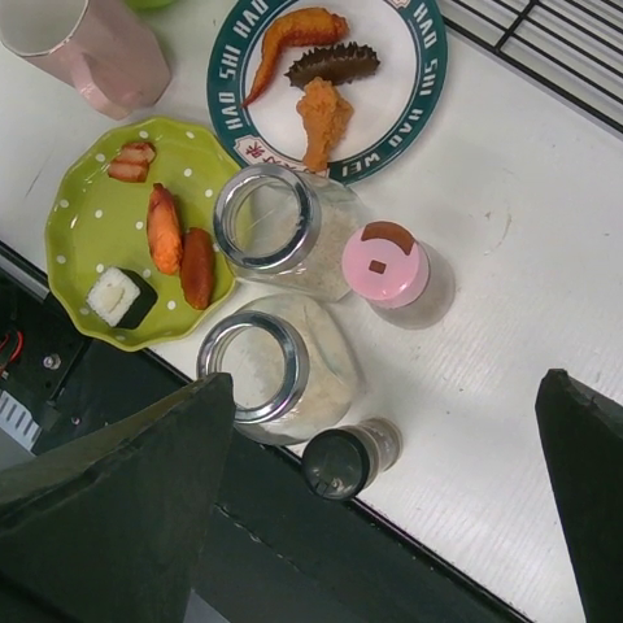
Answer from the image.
Operator: Does a 80 cm forward stroke of the gripper leave the fingertips short of the pink cup at (86, 46)?
Robot: no
Operator: Should the pink cup at (86, 46) go left or right if it is to be horizontally centred in this photo?
Robot: right
Operator: In the camera image, which side of the small black-lidded shaker at (345, 457) is the hand on: right or left?
Robot: right
